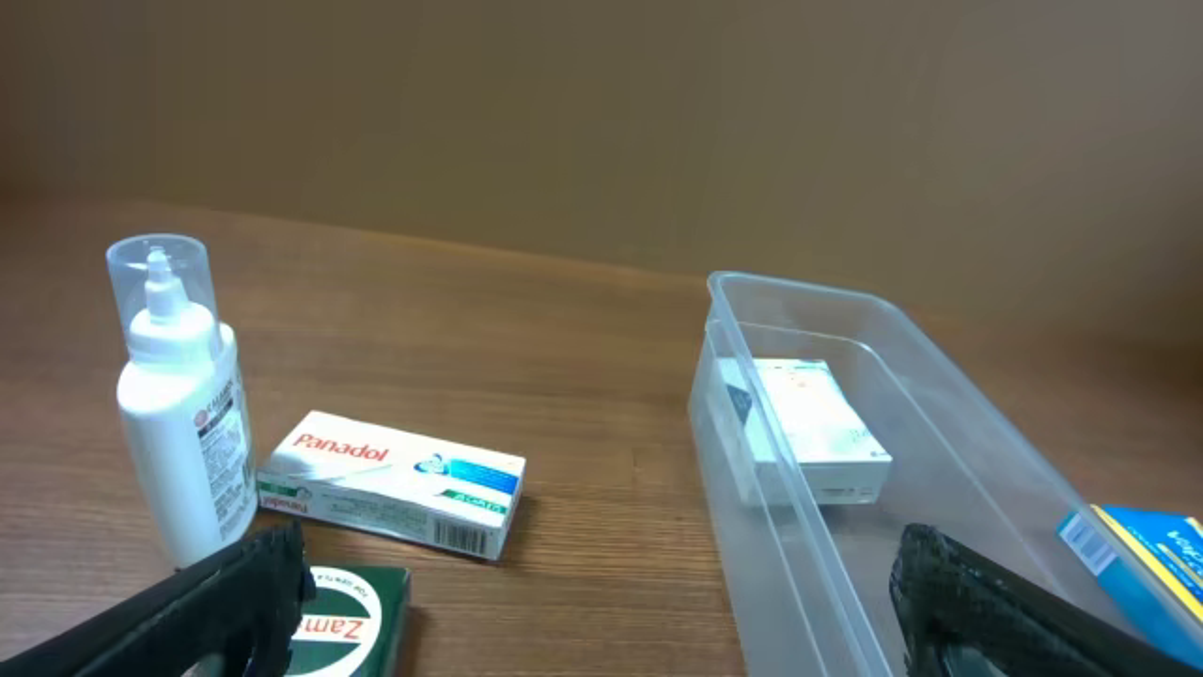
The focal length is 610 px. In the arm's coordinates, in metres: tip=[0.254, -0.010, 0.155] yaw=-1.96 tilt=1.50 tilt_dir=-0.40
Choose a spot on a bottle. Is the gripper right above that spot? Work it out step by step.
Bottle: at (181, 397)
Where the gripper would land: below the picture
Error right in the picture ~ -0.142 m
Error up in the picture ~ 0.115 m
Picture right, in the arm's axes = (cos(yaw), sin(yaw)) = (cos(-1.96), sin(-1.96)) = (-0.379, -0.925)
Picture up, in the arm's axes = (-sin(yaw), cos(yaw)) = (0.925, -0.379)
Move = error right * picture right + error up * picture up = -0.142 * (-0.379, -0.925) + 0.115 * (0.925, -0.379) = (0.160, 0.088) m
New position = tip + move = (0.254, -0.010) + (0.160, 0.088) = (0.414, 0.078) m
Distance to move = sqrt(0.160**2 + 0.088**2) = 0.183 m
Lined up (within 0.02 m)? 0.183 >= 0.02, so no
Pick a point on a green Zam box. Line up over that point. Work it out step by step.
Green Zam box: at (352, 623)
Where the gripper would land: below the picture
Error right in the picture ~ -0.068 m
Error up in the picture ~ 0.077 m
Picture right, in the arm's axes = (cos(yaw), sin(yaw)) = (cos(-1.96), sin(-1.96)) = (-0.379, -0.925)
Picture up, in the arm's axes = (-sin(yaw), cos(yaw)) = (0.925, -0.379)
Move = error right * picture right + error up * picture up = -0.068 * (-0.379, -0.925) + 0.077 * (0.925, -0.379) = (0.097, 0.034) m
New position = tip + move = (0.254, -0.010) + (0.097, 0.034) = (0.351, 0.024) m
Distance to move = sqrt(0.097**2 + 0.034**2) = 0.103 m
Lined up before the move (within 0.02 m)? 0.103 >= 0.02, so no
